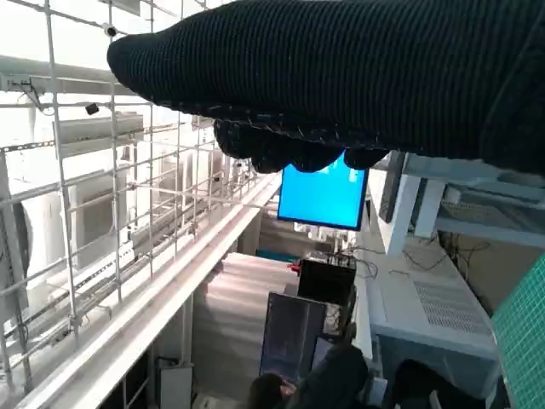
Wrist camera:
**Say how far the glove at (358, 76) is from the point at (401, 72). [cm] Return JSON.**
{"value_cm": 0.7}

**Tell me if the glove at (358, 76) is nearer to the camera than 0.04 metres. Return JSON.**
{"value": false}

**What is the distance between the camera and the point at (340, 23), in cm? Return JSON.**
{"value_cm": 5.8}

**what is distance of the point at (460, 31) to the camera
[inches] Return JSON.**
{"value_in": 2.0}

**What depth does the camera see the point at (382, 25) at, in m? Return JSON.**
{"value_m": 0.056}

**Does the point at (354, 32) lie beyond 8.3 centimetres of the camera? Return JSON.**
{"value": false}

